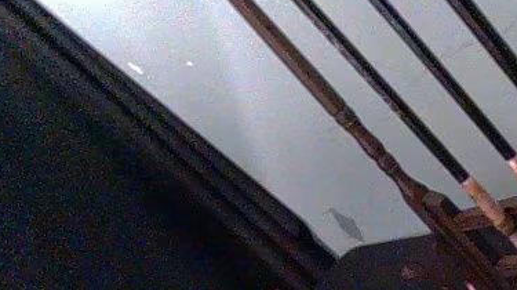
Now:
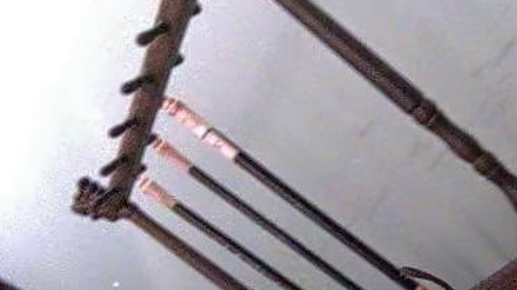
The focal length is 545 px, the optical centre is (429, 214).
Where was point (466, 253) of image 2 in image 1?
out of view
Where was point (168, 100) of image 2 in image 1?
out of view
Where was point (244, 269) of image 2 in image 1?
[330, 74]
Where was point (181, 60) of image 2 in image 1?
out of view
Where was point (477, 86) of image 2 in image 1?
out of view
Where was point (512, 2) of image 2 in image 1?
out of view
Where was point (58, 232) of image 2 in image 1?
out of view
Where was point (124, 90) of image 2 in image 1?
out of view
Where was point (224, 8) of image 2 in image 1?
out of view
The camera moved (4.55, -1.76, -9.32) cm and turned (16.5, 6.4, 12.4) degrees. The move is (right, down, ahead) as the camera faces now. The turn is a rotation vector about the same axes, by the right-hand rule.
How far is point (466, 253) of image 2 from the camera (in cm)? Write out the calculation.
Match in image 1: out of view, so can't triangulate
Depth by eye: about 49.8 cm
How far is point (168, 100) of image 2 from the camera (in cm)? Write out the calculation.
Match in image 1: out of view, so can't triangulate
Depth by eye: about 30.5 cm
